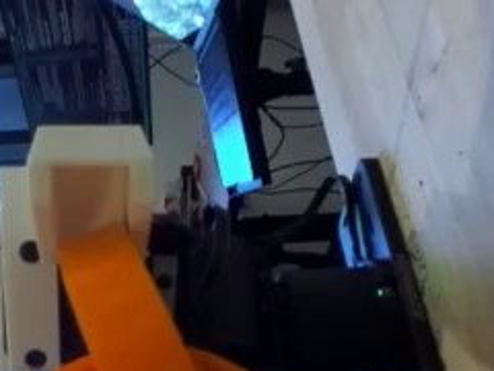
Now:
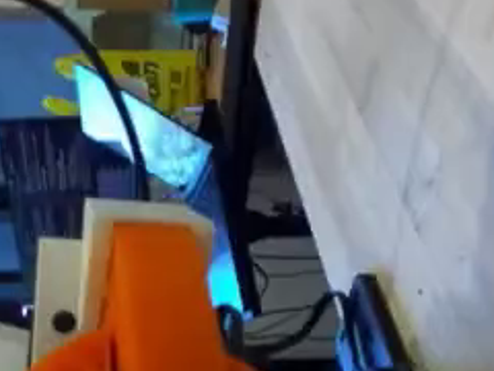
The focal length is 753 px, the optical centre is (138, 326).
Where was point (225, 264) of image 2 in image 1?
[235, 129]
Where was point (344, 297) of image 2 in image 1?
[347, 183]
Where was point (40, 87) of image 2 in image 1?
out of view
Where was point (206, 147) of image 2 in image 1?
[213, 0]
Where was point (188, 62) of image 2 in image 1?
out of view
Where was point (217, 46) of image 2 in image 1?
out of view
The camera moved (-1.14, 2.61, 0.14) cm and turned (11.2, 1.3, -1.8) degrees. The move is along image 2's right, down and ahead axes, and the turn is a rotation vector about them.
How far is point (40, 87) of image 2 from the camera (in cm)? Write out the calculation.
Same point in image 1: out of view, so can't triangulate
Depth ≈ 302.0 cm
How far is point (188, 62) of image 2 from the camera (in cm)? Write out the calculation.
Same point in image 1: out of view, so can't triangulate
Depth ≈ 174.3 cm
